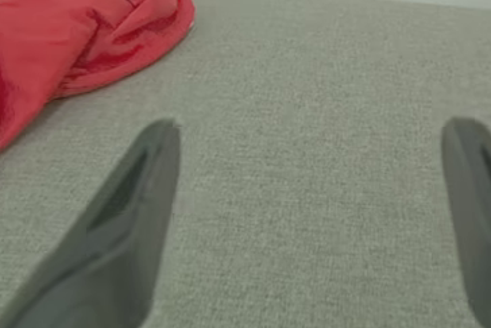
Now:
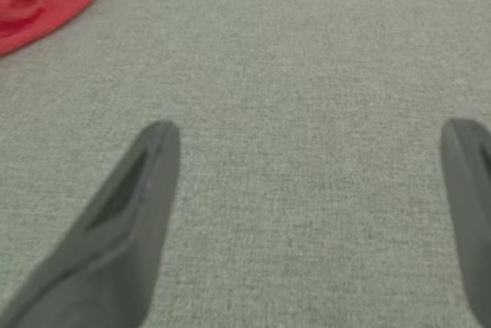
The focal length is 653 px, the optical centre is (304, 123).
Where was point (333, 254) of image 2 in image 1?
[406, 278]
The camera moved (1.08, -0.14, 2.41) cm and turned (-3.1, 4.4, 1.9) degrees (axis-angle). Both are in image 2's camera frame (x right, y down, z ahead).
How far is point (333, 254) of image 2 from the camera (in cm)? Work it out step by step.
Same point in image 1: (406, 278)
Lens distortion: small
With the camera's turn undone = (406, 278) rotated by (3.1, -4.4, -1.9) degrees = (359, 237)
Parallax in x = 359 - 333 = 26 px
Pixels from centre = 359 - 304 = 55 px
Depth = (focal length * move right - pixels from centre * move ahead) / parallax = (653 * 1.08 - 55 * 2.41) / 26 = (705.24 - 132.55) / 26 = 572.69 / 26 = 22.0 cm
